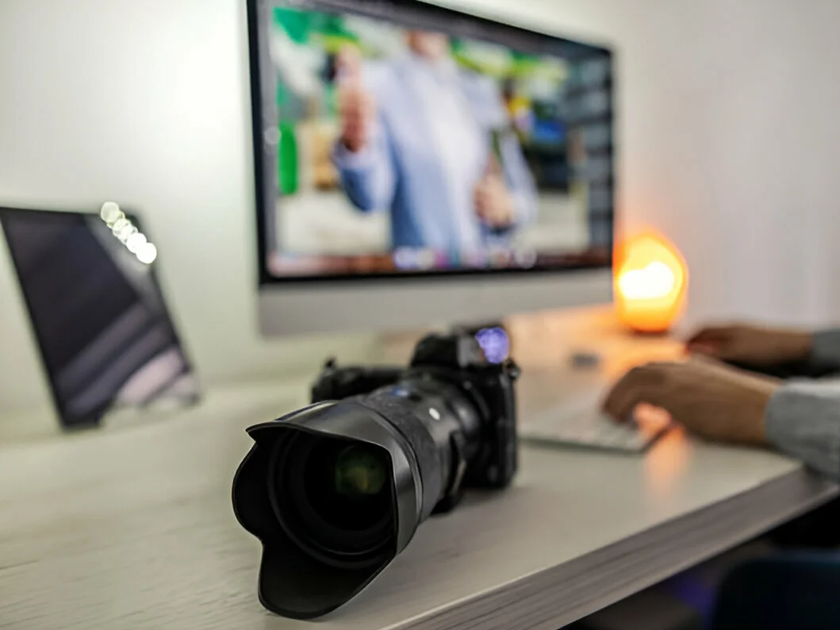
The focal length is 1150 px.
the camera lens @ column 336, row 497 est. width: 94 mm
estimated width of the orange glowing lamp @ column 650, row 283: 107 mm
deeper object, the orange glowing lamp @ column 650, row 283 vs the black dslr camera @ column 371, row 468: The orange glowing lamp
